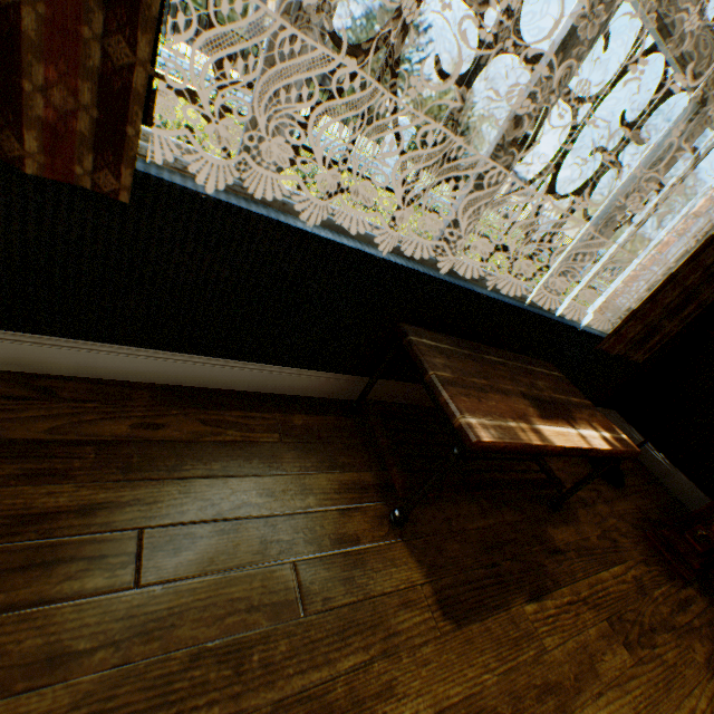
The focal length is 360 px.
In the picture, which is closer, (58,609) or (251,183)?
(58,609)

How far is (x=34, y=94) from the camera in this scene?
717 millimetres

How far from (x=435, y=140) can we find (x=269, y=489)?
5.17ft

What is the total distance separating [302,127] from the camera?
4.43ft

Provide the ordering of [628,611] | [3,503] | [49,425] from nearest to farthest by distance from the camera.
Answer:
[3,503]
[49,425]
[628,611]

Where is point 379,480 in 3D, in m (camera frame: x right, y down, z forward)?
(0.10, 0.54, 1.57)

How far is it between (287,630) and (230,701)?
0.63ft

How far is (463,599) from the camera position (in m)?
1.31

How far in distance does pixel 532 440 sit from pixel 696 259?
5.43 ft

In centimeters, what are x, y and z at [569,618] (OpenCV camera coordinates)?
(87, 107, 147)

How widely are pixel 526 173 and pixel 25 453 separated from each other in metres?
69.1

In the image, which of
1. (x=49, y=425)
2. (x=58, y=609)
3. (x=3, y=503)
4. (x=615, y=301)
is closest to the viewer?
(x=58, y=609)

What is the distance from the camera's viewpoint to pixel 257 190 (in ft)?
3.85

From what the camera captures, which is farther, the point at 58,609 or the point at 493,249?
the point at 493,249

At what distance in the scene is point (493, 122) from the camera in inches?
2176

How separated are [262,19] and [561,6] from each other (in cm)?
4047

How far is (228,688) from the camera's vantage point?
2.78 feet

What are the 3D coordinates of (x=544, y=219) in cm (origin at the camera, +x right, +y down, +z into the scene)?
(1089, -798, 2067)

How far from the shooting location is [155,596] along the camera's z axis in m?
0.92

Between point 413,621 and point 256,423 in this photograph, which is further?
point 256,423

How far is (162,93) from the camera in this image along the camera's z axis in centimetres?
115

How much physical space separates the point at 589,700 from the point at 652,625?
2.31 ft

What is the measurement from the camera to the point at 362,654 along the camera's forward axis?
1027mm
